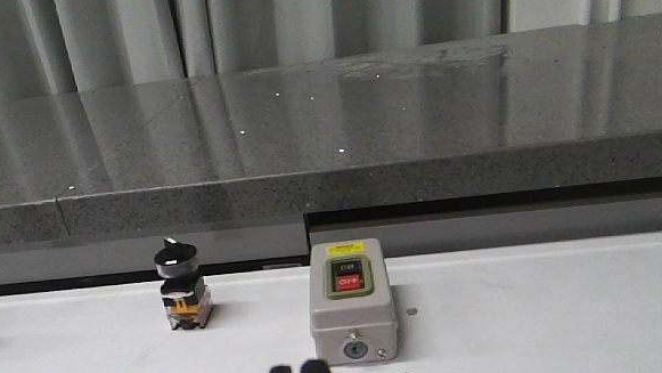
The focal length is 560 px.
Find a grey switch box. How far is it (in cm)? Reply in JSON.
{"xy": [354, 323], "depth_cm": 37.6}
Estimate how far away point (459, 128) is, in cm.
53.6
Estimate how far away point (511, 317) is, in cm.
41.8
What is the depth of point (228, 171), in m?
0.522
